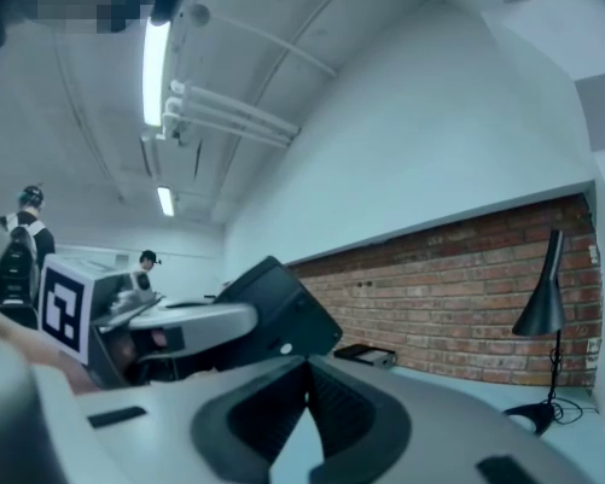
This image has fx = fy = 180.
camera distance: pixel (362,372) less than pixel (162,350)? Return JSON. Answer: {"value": true}
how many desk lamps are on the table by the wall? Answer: there is one desk lamp.
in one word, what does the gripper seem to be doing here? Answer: reaching
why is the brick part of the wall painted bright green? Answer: it isn't green, the bricks are reddish brown
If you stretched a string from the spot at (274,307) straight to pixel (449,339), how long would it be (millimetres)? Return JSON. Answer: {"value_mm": 821}
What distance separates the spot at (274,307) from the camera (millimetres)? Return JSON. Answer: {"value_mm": 157}
